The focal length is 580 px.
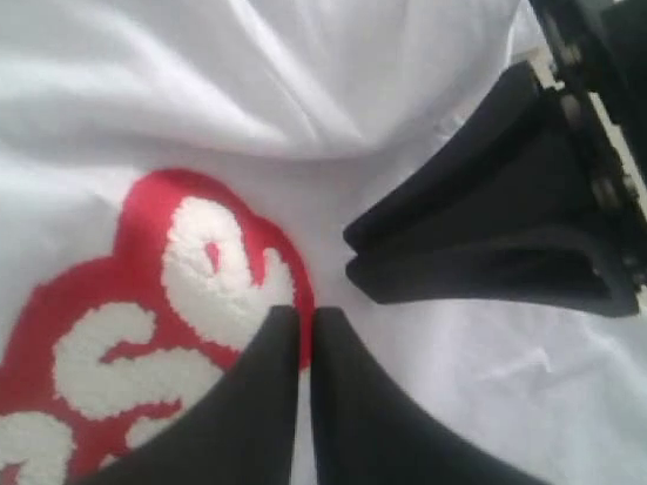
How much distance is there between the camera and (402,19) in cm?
21.0

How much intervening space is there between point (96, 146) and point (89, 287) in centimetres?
3.9

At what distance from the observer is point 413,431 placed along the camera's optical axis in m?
0.078

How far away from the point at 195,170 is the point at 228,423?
10.0 centimetres

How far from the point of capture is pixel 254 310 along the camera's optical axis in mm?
156

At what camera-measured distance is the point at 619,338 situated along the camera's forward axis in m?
0.234

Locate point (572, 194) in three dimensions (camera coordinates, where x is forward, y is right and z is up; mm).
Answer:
(129, 55, 11)

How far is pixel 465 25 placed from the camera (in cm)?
22.2

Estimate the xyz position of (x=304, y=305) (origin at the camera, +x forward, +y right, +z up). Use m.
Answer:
(0.175, -0.006, -0.019)

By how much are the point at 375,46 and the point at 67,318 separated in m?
0.134

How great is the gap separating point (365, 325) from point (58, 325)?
0.303 feet

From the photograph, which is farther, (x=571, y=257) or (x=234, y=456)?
(x=571, y=257)

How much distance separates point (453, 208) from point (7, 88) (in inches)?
4.65

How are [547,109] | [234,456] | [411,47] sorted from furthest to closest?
[411,47], [547,109], [234,456]

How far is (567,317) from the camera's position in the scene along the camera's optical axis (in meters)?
0.226

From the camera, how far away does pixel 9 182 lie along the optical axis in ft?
0.464

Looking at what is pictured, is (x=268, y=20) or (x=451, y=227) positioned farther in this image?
(x=268, y=20)

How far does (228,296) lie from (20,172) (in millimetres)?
60

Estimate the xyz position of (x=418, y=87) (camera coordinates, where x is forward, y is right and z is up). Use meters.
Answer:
(0.210, 0.035, 0.057)

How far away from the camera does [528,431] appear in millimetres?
215

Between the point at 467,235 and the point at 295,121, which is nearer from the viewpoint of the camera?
the point at 467,235

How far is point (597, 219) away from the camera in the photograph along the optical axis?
126 mm

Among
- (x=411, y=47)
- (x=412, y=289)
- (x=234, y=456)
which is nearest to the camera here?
(x=234, y=456)
